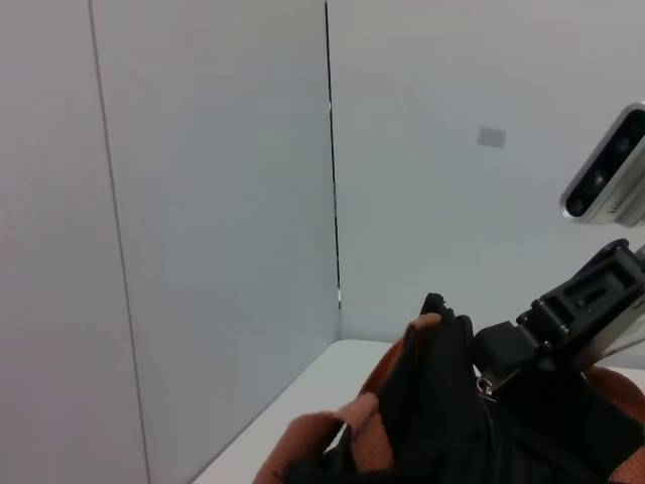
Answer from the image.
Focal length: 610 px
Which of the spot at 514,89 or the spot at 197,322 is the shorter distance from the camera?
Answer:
spot at 197,322
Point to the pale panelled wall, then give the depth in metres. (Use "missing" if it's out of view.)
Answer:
203,202, 0.541 m
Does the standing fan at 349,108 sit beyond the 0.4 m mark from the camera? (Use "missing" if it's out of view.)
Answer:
missing
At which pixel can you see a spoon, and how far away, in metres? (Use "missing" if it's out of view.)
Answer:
missing
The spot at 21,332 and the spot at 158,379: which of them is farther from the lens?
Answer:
spot at 158,379
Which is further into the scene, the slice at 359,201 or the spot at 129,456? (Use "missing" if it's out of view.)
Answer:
missing
